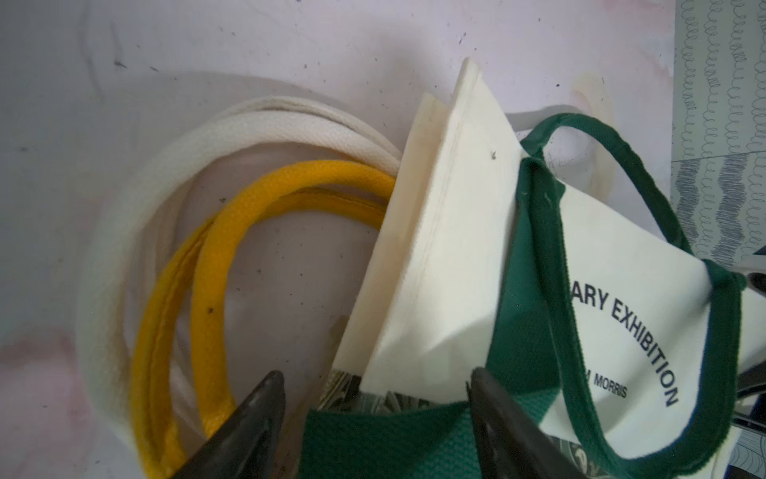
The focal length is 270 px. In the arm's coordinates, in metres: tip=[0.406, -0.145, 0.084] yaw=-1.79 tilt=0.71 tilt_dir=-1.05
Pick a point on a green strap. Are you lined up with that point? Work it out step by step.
Green strap: at (543, 213)
Going straight down, the gripper lands at: (315, 327)
Gap right in the picture ≈ 0.100 m
Gap up in the picture ≈ 0.058 m
Picture right, in the arm's axes = (cos(yaw), sin(yaw)) = (cos(-1.79), sin(-1.79)) = (-0.217, -0.976)
Picture up, in the arm's axes = (-sin(yaw), cos(yaw)) = (0.976, -0.217)
Move = gap right * picture right + gap up * picture up = 0.100 * (-0.217, -0.976) + 0.058 * (0.976, -0.217) = (0.035, -0.110) m
New position = tip + move = (0.406, -0.145) + (0.035, -0.110) = (0.441, -0.255) m
Length of the move = sqrt(0.035^2 + (-0.110)^2) = 0.115 m
Lined up (within 0.02 m)? 0.115 >= 0.02, so no
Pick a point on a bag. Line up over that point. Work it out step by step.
Bag: at (639, 363)
Going straight down, the gripper lands at: (315, 327)
Gap right in the picture ≈ 0.208 m
Gap up in the picture ≈ -0.040 m
Picture right, in the arm's axes = (cos(yaw), sin(yaw)) = (cos(-1.79), sin(-1.79)) = (-0.217, -0.976)
Picture up, in the arm's axes = (-sin(yaw), cos(yaw)) = (0.976, -0.217)
Move = gap right * picture right + gap up * picture up = 0.208 * (-0.217, -0.976) + (-0.040) * (0.976, -0.217) = (-0.084, -0.194) m
New position = tip + move = (0.406, -0.145) + (-0.084, -0.194) = (0.322, -0.339) m
Length of the move = sqrt((-0.084)^2 + (-0.194)^2) = 0.211 m
Lined up to begin with (within 0.02 m)? 0.211 >= 0.02, so no
